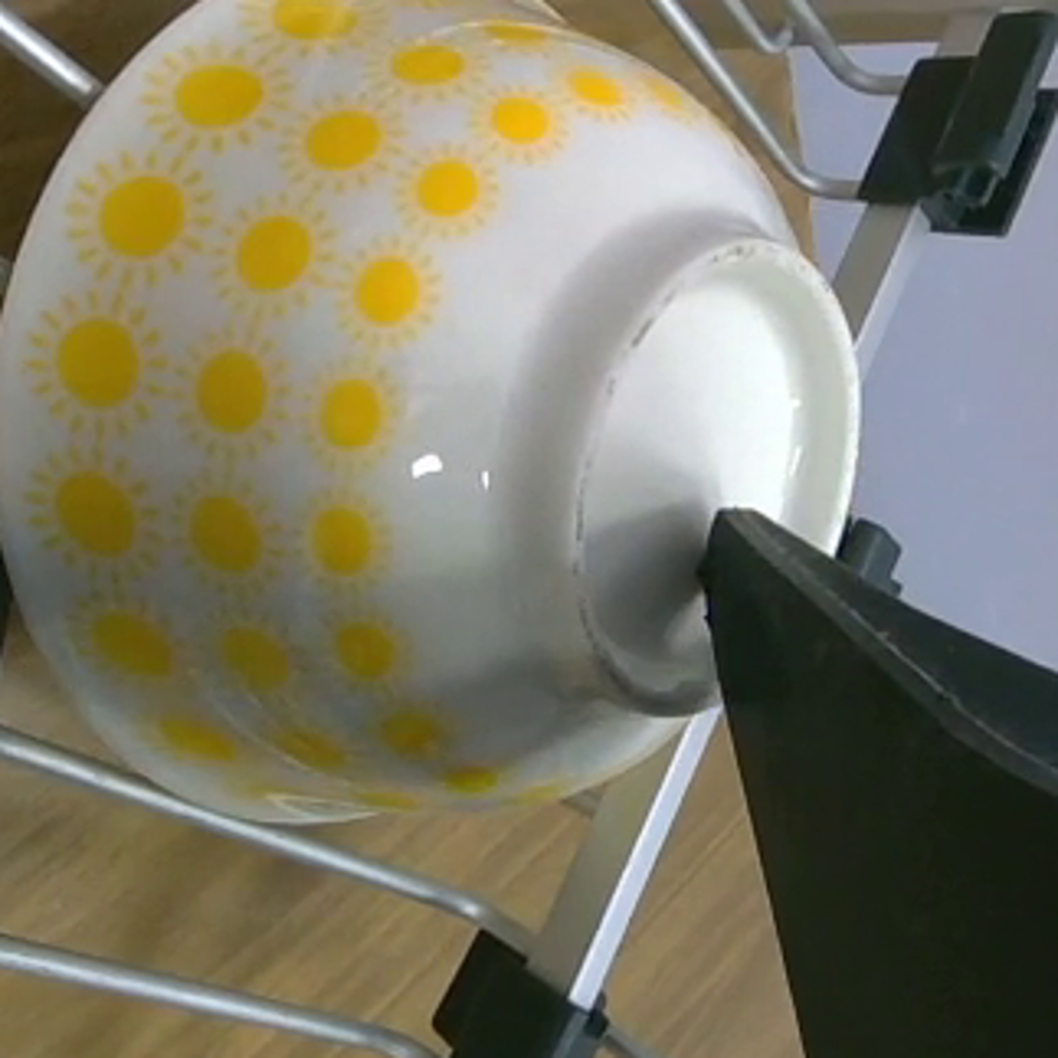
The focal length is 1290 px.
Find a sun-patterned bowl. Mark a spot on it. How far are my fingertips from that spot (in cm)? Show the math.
Where the fingertips would meet: at (349, 544), depth ≈ 14.9 cm
Sun-patterned bowl: at (411, 319), depth ≈ 11.7 cm
Ahead = object depth - fingertip depth = 11.7 - 14.9 = -3.2 cm
Right of the fingertips ≈ 0.7 cm
Down from the fingertips ≈ -2.5 cm
Total distance = √(ahead² + right² + down²) = √((-3.2)² + 0.7² + (-2.5)²) = 4.1 cm
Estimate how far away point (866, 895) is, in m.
0.096
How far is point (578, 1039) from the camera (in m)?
0.186
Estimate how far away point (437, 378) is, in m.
0.116
